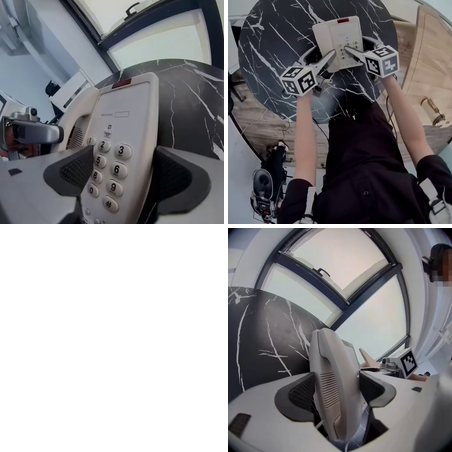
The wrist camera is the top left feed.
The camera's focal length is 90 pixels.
The point at 55,97 vs the number keys at 119,170: how much deeper into the scene is the first? [meters] Leave out the unit. Answer: 0.494
how far away is the point at 64,80 from the camera in this shot
[meters] Leave out the unit. Answer: 1.294
distance camera the point at 205,83
[meters] Leave out the unit. Answer: 0.108
When you look at this picture and think about how far things are from the camera, which would you say is nearer, the point at 177,28 or the point at 142,150? Answer: point at 142,150
Camera-wise, the point at 116,94 or the point at 193,62, which is closer? Answer: point at 116,94
If I drew a straight line from the number keys at 119,170 to the point at 177,28, how long would it be? [meters] Leave out the unit. Answer: 0.668
